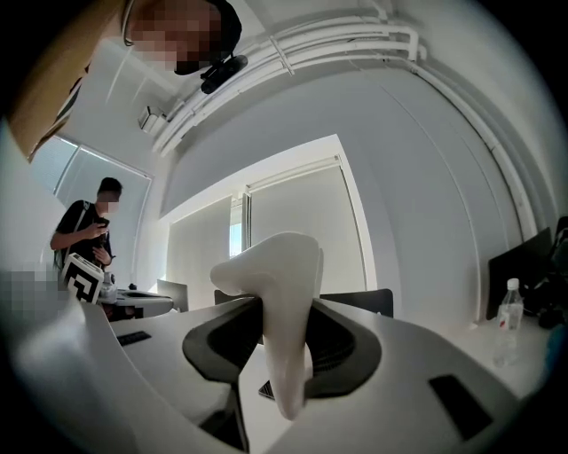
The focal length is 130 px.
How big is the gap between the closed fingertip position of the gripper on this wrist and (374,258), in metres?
0.50

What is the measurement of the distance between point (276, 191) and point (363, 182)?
600 mm

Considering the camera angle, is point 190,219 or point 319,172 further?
point 190,219

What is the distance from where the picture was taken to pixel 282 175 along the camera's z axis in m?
0.95

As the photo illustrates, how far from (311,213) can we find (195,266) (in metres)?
1.14

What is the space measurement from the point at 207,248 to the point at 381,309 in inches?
48.74

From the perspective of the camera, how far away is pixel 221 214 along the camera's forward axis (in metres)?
1.09

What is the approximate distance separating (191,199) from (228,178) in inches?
20.60

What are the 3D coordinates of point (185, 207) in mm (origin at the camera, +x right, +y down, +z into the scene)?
(-1071, -216, 1252)

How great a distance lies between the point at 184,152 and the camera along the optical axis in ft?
5.88

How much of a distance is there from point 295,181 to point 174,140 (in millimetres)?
2034

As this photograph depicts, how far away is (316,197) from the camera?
82.9 centimetres

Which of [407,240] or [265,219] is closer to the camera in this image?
[407,240]

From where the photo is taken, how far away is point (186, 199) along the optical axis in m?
1.18

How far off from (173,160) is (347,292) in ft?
9.75

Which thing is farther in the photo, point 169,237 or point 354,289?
point 169,237

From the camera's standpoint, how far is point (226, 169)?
986mm

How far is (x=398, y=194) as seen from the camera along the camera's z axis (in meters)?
0.48

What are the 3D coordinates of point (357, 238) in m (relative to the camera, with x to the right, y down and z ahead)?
(0.397, 0.066, 0.680)

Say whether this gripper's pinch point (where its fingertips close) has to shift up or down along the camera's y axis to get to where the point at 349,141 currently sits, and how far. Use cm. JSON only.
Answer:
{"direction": "up", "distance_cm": 52.1}

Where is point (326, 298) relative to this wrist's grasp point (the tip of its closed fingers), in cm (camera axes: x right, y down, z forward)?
(14.7, 19.0, 30.5)

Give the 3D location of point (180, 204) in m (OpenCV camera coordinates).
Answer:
(-1.120, -0.243, 1.219)

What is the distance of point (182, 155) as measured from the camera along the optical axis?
1767 millimetres

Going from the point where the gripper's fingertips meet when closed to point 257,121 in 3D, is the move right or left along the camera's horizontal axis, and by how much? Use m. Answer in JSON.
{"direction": "left", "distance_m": 0.242}

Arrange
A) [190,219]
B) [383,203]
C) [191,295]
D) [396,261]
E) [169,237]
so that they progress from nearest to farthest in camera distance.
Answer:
[396,261], [383,203], [191,295], [190,219], [169,237]

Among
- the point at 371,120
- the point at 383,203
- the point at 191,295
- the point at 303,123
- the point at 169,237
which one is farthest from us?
the point at 169,237

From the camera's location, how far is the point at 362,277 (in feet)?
2.05
